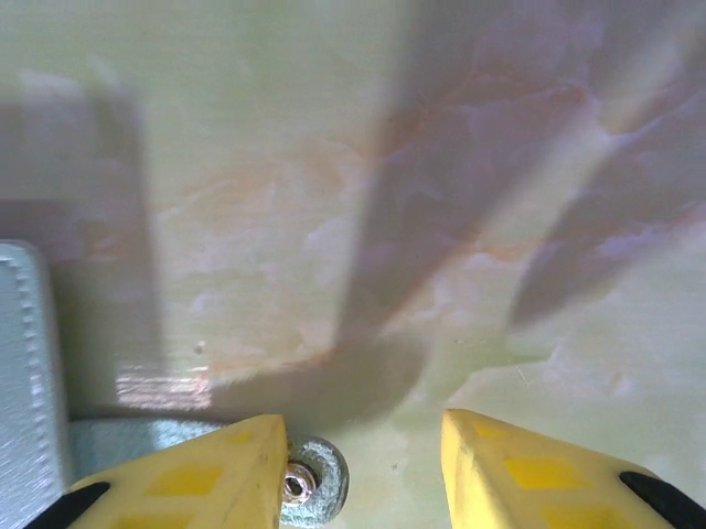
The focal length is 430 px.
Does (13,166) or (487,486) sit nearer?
(487,486)

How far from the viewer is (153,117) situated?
0.085 m

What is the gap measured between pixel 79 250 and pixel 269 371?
48 millimetres

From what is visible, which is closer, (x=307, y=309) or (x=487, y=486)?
(x=487, y=486)

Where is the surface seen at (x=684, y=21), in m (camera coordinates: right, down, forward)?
(0.068, -0.050, 0.088)

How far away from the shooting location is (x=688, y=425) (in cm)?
11.1

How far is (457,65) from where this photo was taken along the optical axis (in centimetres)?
8.7

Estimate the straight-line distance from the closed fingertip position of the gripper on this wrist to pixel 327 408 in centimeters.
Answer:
1.3

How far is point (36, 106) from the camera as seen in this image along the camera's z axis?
0.084 metres

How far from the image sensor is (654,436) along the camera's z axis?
0.363 feet

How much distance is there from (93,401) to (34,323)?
2.2 cm

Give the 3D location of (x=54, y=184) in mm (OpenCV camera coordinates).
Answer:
(-62, -17, 87)

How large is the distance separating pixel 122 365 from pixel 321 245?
53 millimetres

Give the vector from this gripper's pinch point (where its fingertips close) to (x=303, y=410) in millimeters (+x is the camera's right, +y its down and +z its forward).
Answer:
(-14, -2, 9)

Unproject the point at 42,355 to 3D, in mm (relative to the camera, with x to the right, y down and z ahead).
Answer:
(-69, 20, 93)

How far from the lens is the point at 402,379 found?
0.335 ft

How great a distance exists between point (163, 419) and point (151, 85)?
0.074 metres

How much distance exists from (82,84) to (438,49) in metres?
0.071

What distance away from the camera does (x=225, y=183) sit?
0.293ft

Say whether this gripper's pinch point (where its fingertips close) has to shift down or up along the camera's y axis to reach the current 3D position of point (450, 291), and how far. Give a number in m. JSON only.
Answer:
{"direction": "up", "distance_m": 0.030}

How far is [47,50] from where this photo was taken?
82 millimetres

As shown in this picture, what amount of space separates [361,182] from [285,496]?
0.079 metres

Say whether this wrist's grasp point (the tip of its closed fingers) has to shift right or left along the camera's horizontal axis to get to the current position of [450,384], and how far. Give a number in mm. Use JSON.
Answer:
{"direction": "right", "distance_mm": 21}

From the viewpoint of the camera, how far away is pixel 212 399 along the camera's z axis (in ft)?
0.328
